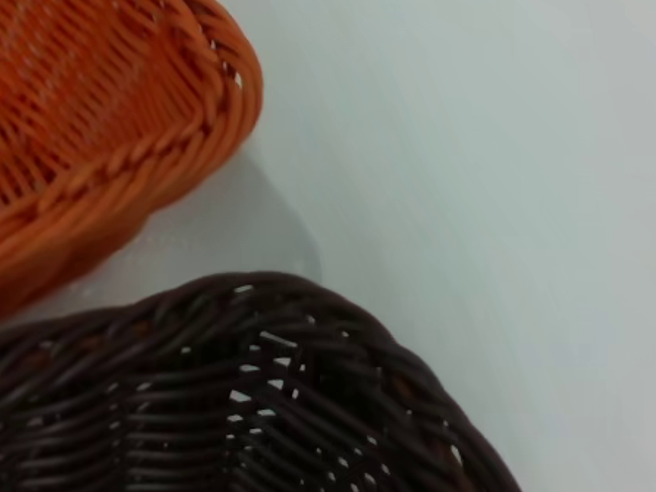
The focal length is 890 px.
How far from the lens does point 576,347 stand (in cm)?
31.4

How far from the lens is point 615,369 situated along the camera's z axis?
313 mm

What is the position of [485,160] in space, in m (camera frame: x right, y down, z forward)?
(0.062, -0.034, 0.351)

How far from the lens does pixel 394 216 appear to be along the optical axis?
32.6 centimetres

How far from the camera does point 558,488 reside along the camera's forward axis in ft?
0.932

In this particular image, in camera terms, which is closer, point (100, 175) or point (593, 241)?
point (100, 175)

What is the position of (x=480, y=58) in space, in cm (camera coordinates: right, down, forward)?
(6.5, -8.1, 38.2)

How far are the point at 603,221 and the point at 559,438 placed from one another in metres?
0.096

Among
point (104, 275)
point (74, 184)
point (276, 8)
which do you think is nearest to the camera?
point (74, 184)

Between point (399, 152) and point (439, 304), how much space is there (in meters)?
0.067

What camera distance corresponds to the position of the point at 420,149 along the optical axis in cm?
34.7

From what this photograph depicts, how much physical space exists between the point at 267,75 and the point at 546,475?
17.9 cm

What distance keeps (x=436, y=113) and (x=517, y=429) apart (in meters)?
0.132

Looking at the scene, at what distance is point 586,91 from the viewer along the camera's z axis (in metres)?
0.386

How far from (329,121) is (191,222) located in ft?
0.241

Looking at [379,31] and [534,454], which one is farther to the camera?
[379,31]

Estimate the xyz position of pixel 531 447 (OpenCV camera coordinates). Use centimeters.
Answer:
(6.5, 6.4, 29.0)

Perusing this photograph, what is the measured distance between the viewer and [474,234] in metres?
0.331

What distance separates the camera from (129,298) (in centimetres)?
28.5

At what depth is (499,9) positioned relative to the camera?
40.1 cm

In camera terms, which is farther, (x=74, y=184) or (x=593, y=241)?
(x=593, y=241)

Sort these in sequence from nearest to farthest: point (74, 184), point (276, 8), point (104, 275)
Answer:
point (74, 184) < point (104, 275) < point (276, 8)
